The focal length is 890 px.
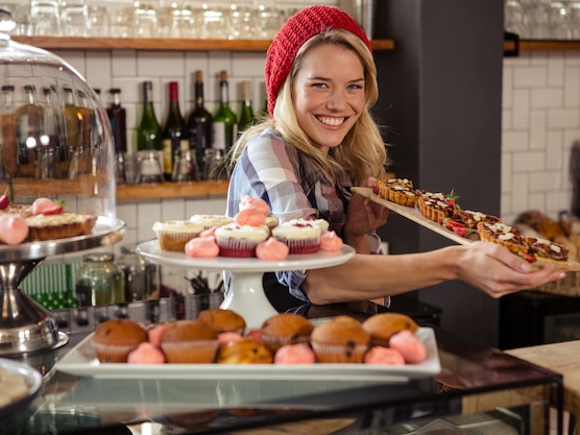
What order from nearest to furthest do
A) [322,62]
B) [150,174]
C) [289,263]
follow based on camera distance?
[289,263], [322,62], [150,174]

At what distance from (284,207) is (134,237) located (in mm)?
2042

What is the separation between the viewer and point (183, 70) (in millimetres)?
4008

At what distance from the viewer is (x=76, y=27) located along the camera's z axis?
3531 millimetres

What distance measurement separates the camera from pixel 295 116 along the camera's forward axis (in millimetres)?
2402

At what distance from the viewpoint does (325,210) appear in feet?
7.69

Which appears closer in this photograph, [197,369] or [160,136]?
[197,369]

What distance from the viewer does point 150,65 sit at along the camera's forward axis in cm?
395

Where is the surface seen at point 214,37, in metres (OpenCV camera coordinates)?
(-0.32, -0.77, 3.78)

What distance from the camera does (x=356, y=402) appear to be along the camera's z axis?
1232mm

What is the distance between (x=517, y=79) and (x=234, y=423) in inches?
156

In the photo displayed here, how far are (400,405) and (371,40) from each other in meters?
3.01

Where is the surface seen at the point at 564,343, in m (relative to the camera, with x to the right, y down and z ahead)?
(0.62, 0.28, 1.99)

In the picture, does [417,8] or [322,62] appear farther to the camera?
[417,8]

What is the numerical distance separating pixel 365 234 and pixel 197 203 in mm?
1753

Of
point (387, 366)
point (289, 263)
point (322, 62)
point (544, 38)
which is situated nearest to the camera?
point (387, 366)

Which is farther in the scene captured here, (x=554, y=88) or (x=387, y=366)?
(x=554, y=88)

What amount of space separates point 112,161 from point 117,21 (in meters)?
1.65

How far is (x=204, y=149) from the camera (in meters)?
3.84

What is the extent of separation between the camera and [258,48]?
3.77 meters

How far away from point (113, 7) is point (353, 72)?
1.81 m

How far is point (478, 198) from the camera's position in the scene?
4095mm

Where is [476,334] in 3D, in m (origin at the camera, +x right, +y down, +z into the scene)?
(0.88, 0.55, 4.19)
